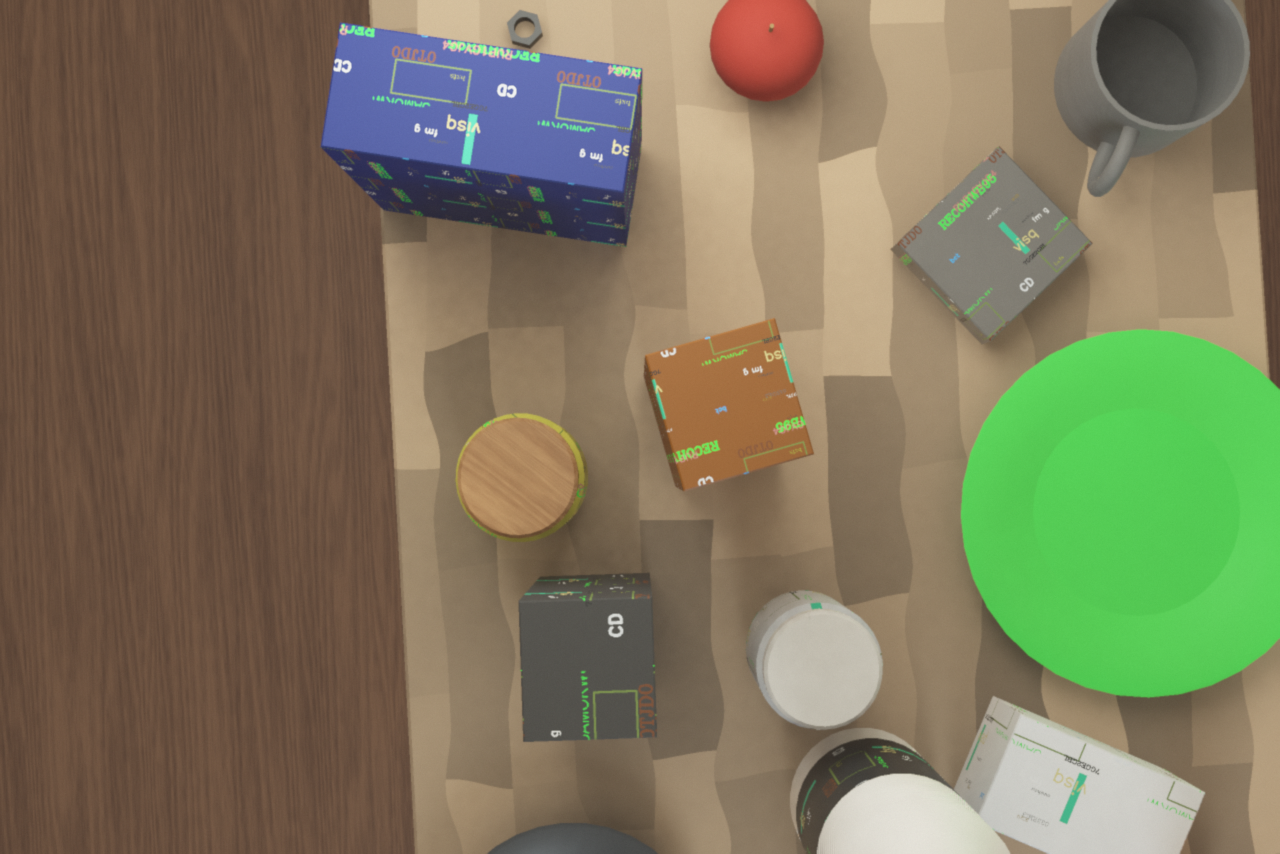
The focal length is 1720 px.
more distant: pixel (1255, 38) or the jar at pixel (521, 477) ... Pixel (1255, 38)
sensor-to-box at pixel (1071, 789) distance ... 96 cm
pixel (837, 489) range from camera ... 104 cm
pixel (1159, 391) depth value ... 104 cm
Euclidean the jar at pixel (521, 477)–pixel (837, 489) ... 21 cm
